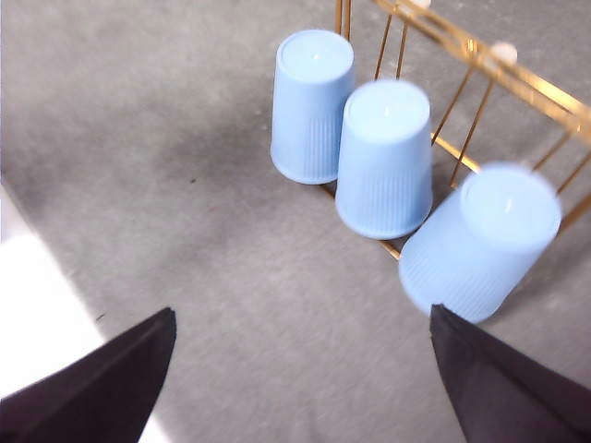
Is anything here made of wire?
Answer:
Yes, the rack.
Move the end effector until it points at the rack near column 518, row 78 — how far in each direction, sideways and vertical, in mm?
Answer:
Right by 136 millimetres and up by 60 millimetres.
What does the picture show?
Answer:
Three light blue cups sit upside down along a gold-coloured wire rack on a grey surface, with dark gripper fingers at the bottom of the view.
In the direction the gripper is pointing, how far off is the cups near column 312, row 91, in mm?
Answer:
205 millimetres.
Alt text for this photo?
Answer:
Upside-down blue cups on a wire rack
